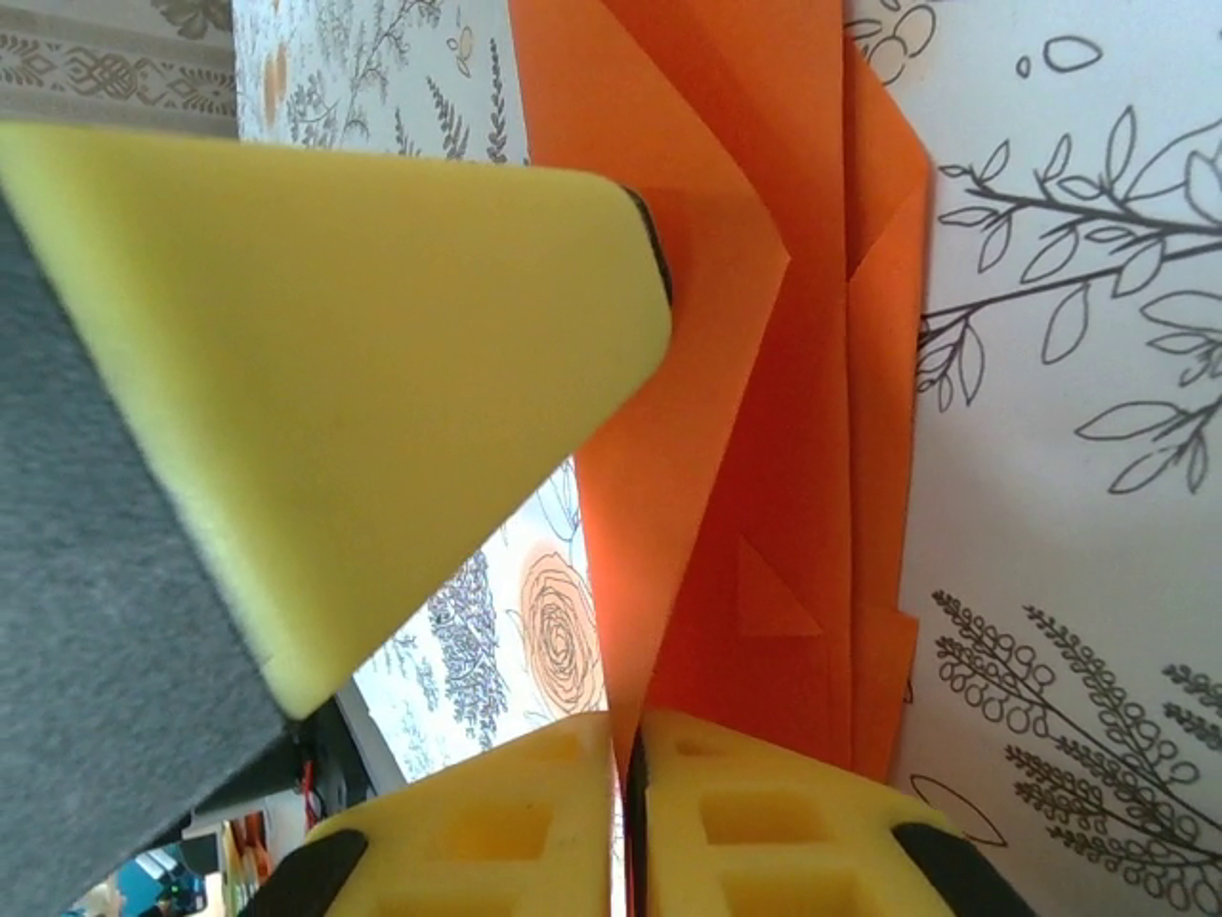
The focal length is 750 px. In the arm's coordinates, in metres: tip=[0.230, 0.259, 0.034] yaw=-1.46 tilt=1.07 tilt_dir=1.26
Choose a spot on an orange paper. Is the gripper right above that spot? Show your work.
Orange paper: pixel (745, 488)
Spot straight below the gripper: (706, 718)
Offset right in the image ~ 0.004 m
Offset up in the image ~ 0.032 m
Image right, in the arm's axes = (cos(yaw), sin(yaw)) = (cos(-1.46), sin(-1.46)) = (0.111, -0.994)
Image up, in the arm's axes = (-sin(yaw), cos(yaw)) = (0.994, 0.111)
Move = offset right * image right + offset up * image up = 0.004 * (0.111, -0.994) + 0.032 * (0.994, 0.111) = (0.032, 0.000) m
Target = tip + move = (0.230, 0.259) + (0.032, 0.000) = (0.262, 0.259) m
Length of the move = sqrt(0.032**2 + 0.000**2) = 0.032 m
Lined up (within 0.02 m)? 0.032 >= 0.02, so no
